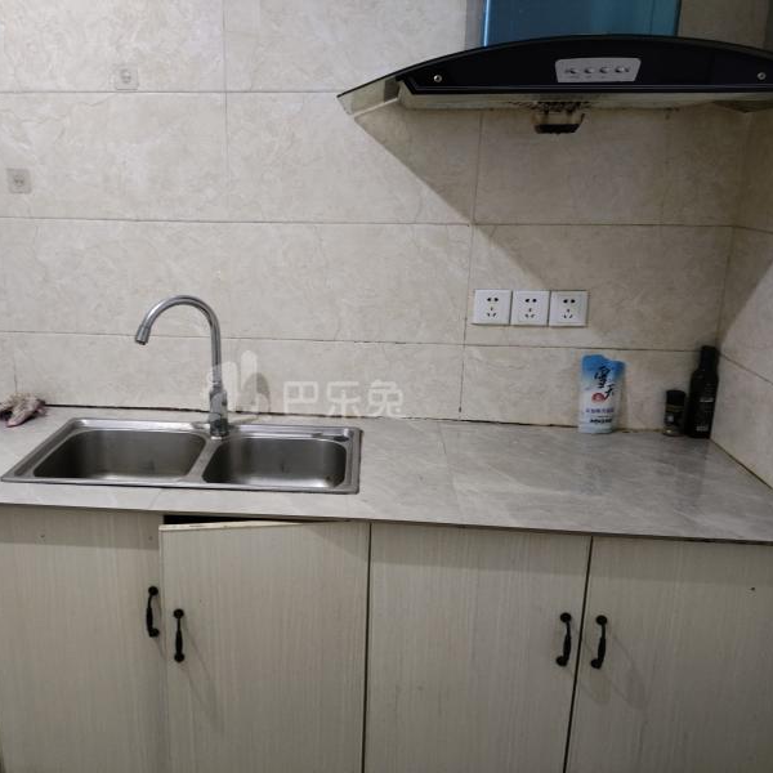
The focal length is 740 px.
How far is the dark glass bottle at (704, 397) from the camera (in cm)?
181.9
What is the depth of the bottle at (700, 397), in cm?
181.9
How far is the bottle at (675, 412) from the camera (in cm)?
184.8
